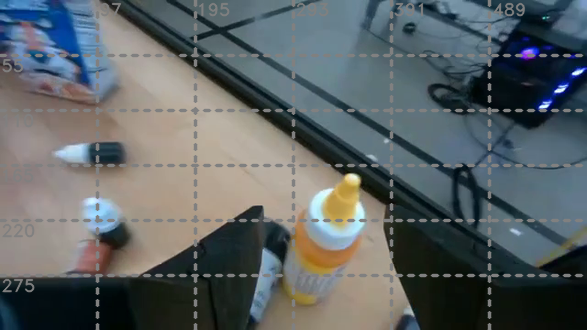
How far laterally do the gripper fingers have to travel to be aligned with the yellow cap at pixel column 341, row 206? 10 mm right or so.
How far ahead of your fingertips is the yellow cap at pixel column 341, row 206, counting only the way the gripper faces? About 20 mm, forward only.
